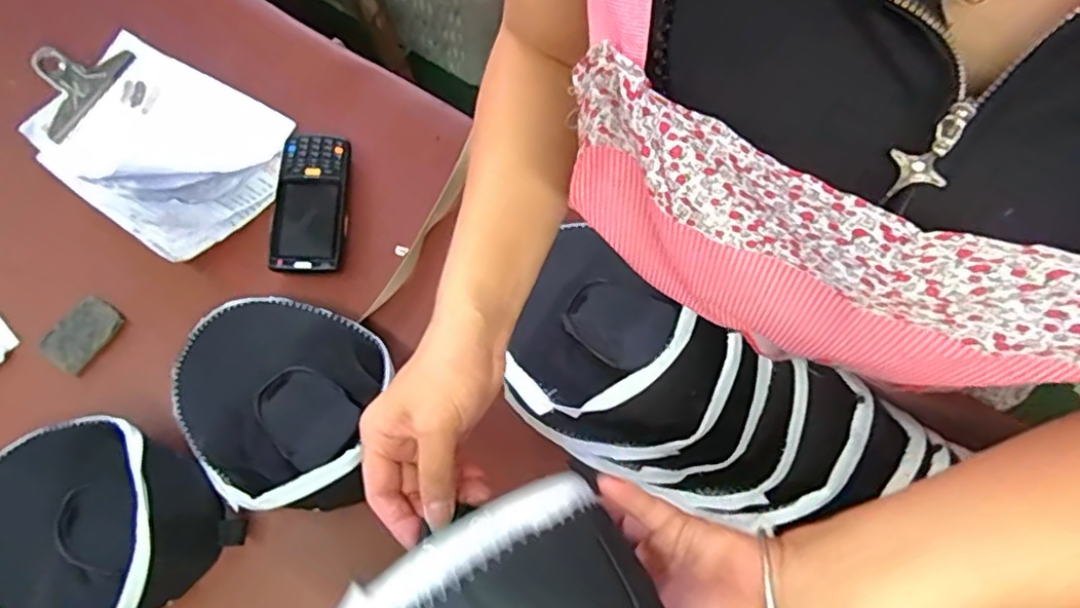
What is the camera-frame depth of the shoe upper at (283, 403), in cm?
55.5
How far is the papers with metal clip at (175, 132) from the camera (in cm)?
63.8
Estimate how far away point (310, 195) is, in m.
0.618
